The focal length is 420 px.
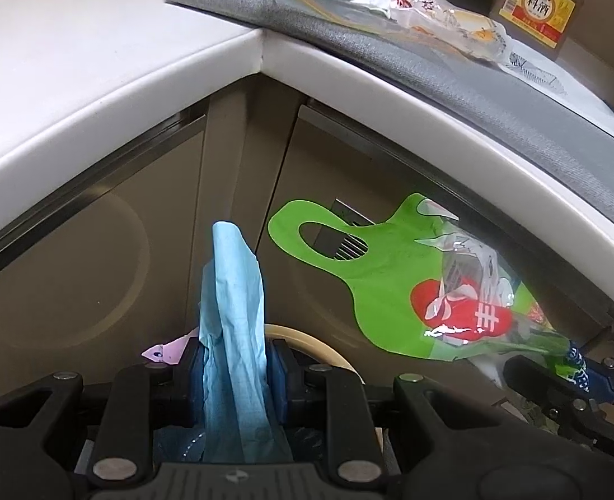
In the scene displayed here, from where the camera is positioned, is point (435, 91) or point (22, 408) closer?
point (22, 408)

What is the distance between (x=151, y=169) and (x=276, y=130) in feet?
0.455

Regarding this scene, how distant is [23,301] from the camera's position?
226 millimetres

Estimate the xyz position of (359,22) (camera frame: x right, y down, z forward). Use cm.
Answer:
(4.7, -17.6, 28.9)

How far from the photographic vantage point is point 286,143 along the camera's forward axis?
388 mm

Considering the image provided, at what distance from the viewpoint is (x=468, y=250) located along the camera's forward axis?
19.2 centimetres

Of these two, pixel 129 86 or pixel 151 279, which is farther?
pixel 151 279

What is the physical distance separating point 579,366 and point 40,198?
0.959ft

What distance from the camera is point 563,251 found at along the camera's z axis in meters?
0.284

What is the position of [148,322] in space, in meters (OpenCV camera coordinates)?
(-0.179, 0.083, 0.445)

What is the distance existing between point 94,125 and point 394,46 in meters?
0.224

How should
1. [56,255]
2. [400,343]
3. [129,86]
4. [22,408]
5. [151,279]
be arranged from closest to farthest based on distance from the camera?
[22,408], [400,343], [129,86], [56,255], [151,279]

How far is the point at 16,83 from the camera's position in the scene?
0.190m

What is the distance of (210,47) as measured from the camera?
0.261 m

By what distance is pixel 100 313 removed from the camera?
1.091 feet

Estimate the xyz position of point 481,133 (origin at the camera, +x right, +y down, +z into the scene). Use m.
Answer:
(0.133, -0.085, 0.285)

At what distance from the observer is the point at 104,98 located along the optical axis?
0.198 m

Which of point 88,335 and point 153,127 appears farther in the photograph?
point 88,335

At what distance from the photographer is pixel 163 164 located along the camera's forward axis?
0.299 m

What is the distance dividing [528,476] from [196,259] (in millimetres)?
457

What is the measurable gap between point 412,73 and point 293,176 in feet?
0.558

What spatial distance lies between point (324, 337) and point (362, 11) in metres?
0.402

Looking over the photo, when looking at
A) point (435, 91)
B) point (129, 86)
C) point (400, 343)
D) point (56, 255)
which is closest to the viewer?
point (400, 343)
